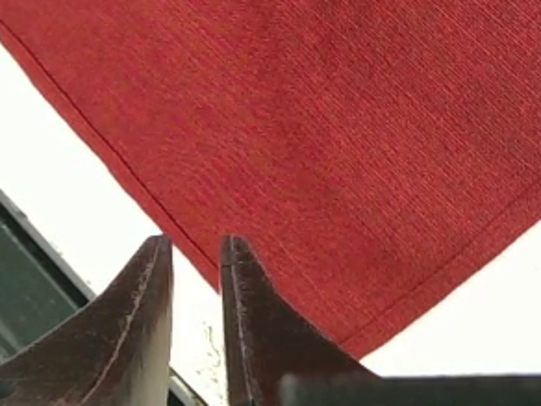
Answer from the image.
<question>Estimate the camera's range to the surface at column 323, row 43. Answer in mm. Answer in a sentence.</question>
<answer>Relative to the camera, the surface at column 323, row 43 sits at a depth of 240 mm.</answer>
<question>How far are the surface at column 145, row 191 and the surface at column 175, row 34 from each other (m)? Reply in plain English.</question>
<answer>Straight-line distance, the surface at column 145, row 191 to the surface at column 175, row 34: 0.065 m.</answer>
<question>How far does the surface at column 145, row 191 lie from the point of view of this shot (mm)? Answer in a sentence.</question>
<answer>The surface at column 145, row 191 is at a depth of 292 mm.</answer>
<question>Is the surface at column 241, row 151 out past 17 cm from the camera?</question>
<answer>yep</answer>
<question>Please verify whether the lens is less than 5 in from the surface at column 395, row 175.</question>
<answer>nope</answer>
